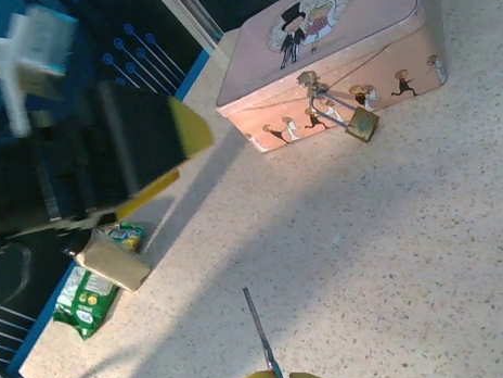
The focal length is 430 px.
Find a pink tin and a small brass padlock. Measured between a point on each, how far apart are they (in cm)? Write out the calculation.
Pink tin: at (366, 30), depth ≈ 39.5 cm
Small brass padlock: at (361, 126), depth ≈ 44.0 cm
Gap in the image plane ≈ 7.8 cm
Depth gap = 44.0 - 39.5 = 4.5 cm
Total distance = sqrt(gap in the image plane^2 + depth gap^2) = sqrt(7.8^2 + 4.5^2) = 9.0 cm
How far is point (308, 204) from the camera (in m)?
0.451
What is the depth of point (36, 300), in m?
0.707
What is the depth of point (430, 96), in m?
0.428
